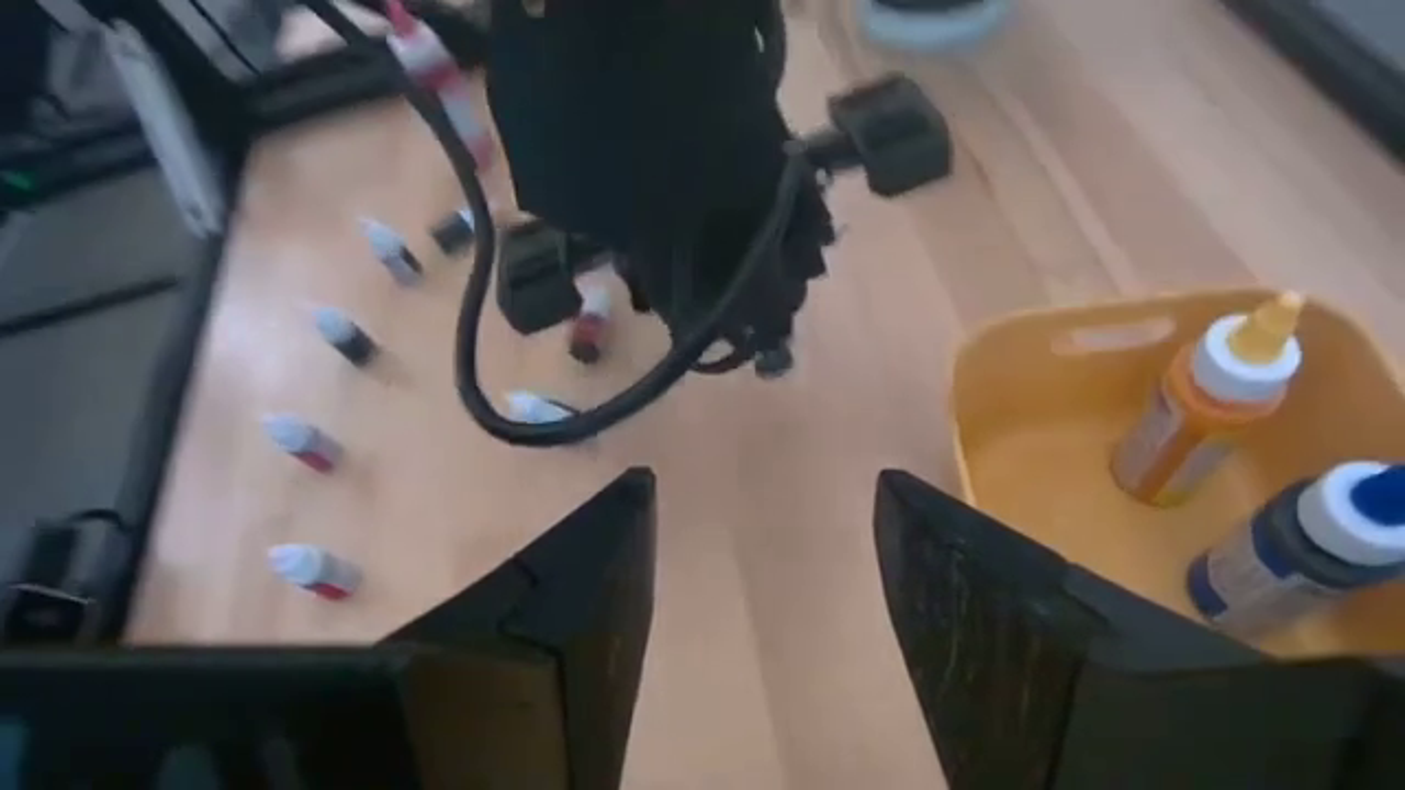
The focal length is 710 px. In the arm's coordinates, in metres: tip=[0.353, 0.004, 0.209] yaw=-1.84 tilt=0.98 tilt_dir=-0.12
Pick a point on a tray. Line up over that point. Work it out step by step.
Tray: at (1061, 369)
Where the gripper would land: (842, 739)
Offset right in the image ≈ 0.108 m
Offset up in the image ≈ 0.130 m
Image right, in the arm's axes = (cos(yaw), sin(yaw)) = (cos(-1.84), sin(-1.84)) = (-0.266, -0.964)
Image up, in the arm's axes = (-sin(yaw), cos(yaw)) = (0.964, -0.266)
Move = offset right × image right + offset up × image up = 0.108 × (-0.266, -0.964) + 0.130 × (0.964, -0.266) = (0.097, -0.139) m
Target = tip + move = (0.353, 0.004) + (0.097, -0.139) = (0.450, -0.135) m
Distance to move = √(0.097² + (-0.139)²) = 0.169 m
Lined up before the move (within 0.02 m)? 0.169 ≥ 0.02, so no
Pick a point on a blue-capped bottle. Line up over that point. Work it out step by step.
Blue-capped bottle: at (1320, 545)
Where the gripper would land: (842, 739)
Offset right in the image ≈ 0.149 m
Offset up in the image ≈ 0.035 m
Image right, in the arm's axes = (cos(yaw), sin(yaw)) = (cos(-1.84), sin(-1.84)) = (-0.266, -0.964)
Image up, in the arm's axes = (-sin(yaw), cos(yaw)) = (0.964, -0.266)
Move = offset right × image right + offset up × image up = 0.149 × (-0.266, -0.964) + 0.035 × (0.964, -0.266) = (-0.006, -0.153) m
Target = tip + move = (0.353, 0.004) + (-0.006, -0.153) = (0.347, -0.149) m
Distance to move = √((-0.006)² + (-0.153)²) = 0.153 m
Lined up before the move (within 0.02 m)? 0.153 ≥ 0.02, so no
